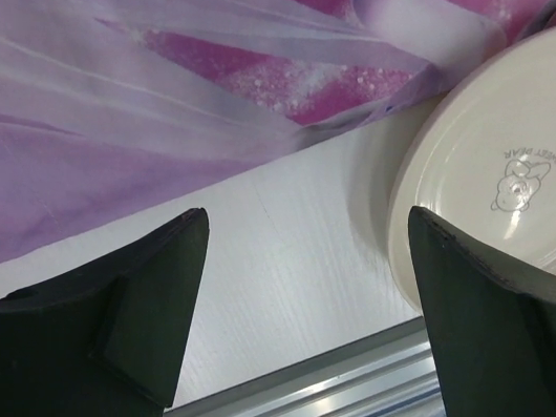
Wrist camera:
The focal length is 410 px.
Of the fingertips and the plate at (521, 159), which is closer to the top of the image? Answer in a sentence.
The plate at (521, 159) is closer to the top edge than the fingertips.
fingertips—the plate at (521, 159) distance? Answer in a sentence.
Distance is 164 mm.
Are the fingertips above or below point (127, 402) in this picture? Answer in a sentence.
In the picture, the fingertips are above point (127, 402).
